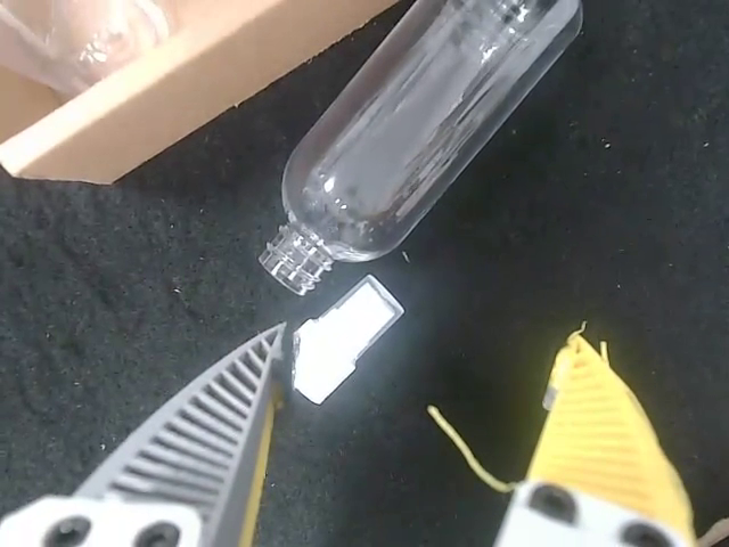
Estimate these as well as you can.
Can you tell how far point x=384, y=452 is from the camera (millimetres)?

183 mm

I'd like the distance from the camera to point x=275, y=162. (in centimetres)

17.9 cm

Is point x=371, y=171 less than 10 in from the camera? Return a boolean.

True

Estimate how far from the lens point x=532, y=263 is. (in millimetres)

180 mm

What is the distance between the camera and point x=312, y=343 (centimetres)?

16.7 cm

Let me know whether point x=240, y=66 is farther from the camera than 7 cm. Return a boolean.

True

